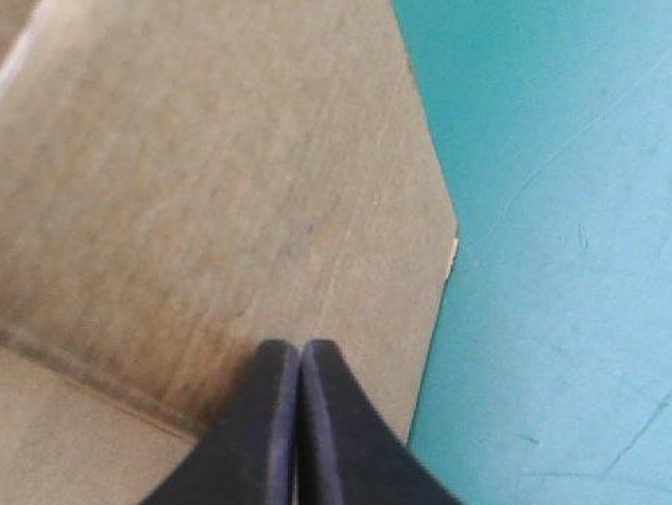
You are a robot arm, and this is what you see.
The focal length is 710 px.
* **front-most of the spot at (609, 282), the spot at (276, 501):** the spot at (276, 501)
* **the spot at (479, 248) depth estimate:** 24.6cm
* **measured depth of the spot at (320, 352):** 11.3cm
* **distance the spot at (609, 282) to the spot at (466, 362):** 5.0cm
